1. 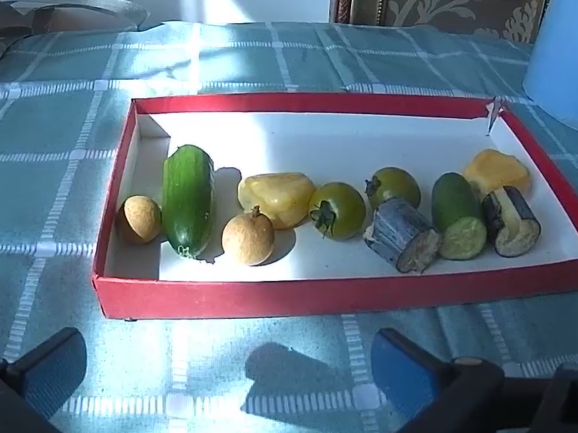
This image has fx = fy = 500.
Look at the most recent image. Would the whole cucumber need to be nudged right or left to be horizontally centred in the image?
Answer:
right
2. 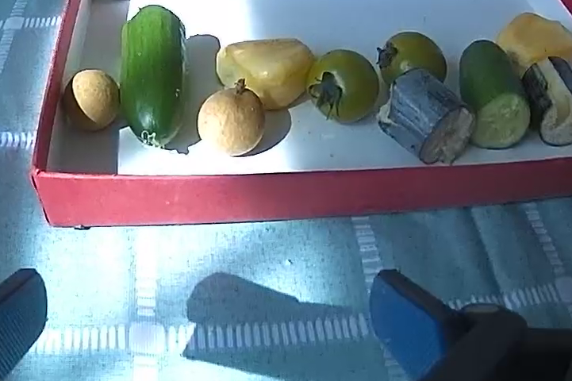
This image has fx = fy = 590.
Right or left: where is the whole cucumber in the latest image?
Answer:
left
